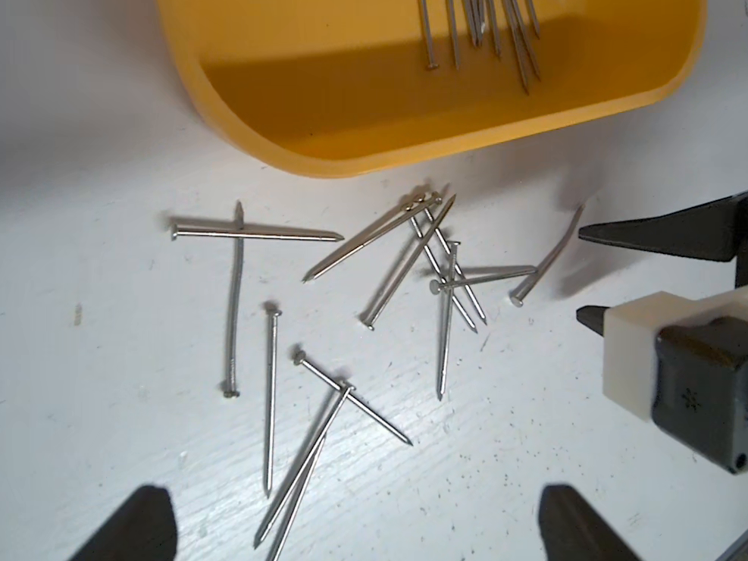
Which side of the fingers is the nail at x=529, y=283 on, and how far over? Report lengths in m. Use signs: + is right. 0.092
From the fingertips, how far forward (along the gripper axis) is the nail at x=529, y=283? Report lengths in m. 0.172
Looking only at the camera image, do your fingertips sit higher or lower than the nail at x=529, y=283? lower
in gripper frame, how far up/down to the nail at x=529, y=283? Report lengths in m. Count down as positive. 0.068
